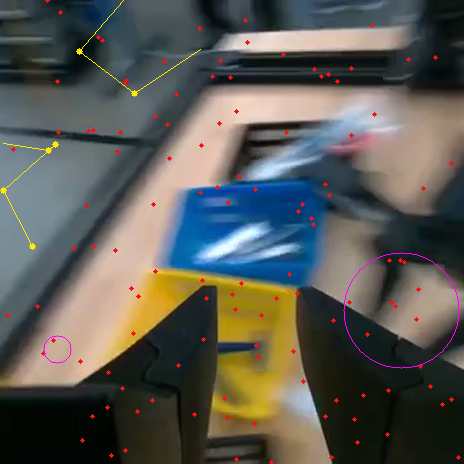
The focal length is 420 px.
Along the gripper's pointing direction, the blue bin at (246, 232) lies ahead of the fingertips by 355 mm.
